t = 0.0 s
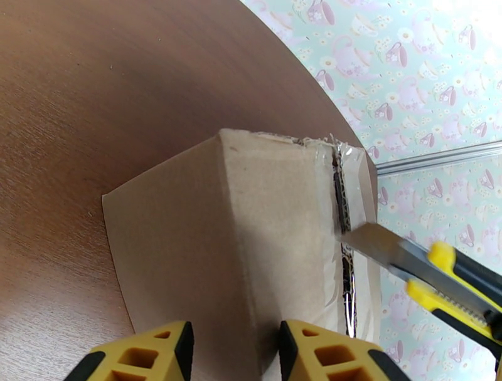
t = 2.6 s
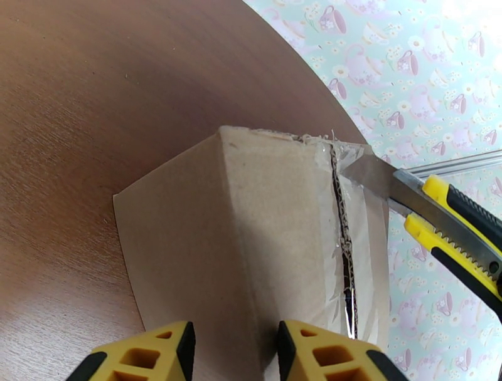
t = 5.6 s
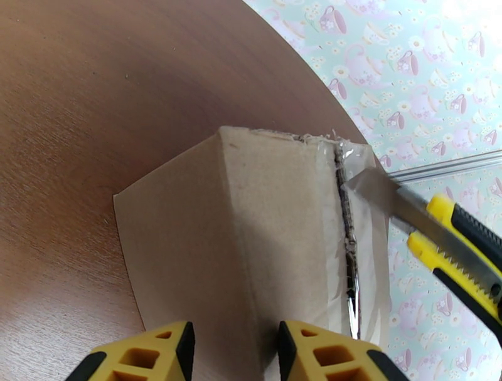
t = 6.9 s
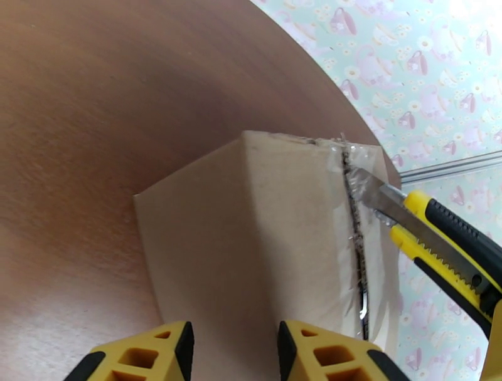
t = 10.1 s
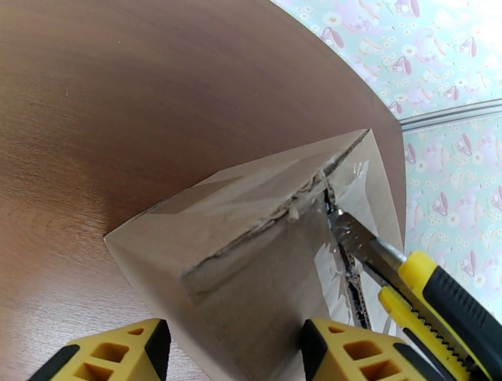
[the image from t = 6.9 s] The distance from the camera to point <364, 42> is 421mm.
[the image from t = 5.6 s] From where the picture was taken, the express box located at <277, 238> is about 93mm away.
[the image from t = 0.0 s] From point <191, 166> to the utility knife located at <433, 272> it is 106mm.
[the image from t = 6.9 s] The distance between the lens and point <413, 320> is 548mm.
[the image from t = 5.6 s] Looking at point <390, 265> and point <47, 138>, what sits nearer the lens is point <47, 138>.
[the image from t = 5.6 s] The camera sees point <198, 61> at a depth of 287mm.
